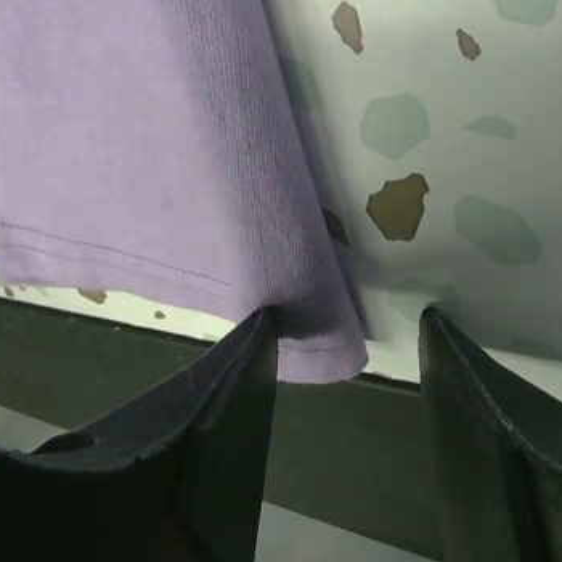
Please estimate the fingertips' distance from the fabric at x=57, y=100.
8.3cm.
